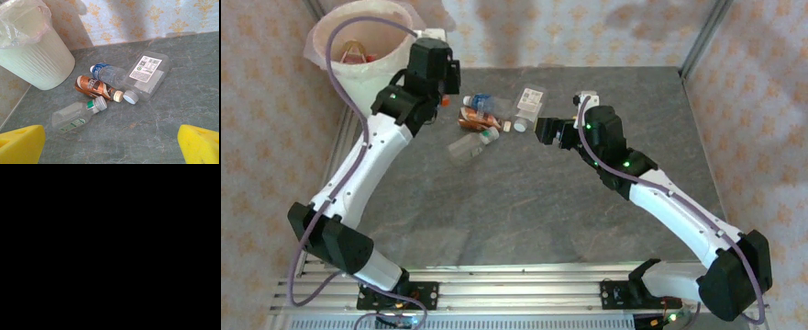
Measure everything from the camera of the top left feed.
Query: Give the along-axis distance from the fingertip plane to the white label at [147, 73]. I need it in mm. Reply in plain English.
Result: The white label at [147, 73] lies ahead of the gripper tips, along the gripper axis, by 269 mm.
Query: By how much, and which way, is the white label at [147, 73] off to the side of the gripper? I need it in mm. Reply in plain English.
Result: Taken left-right from the claw, the white label at [147, 73] is located 99 mm to the right.
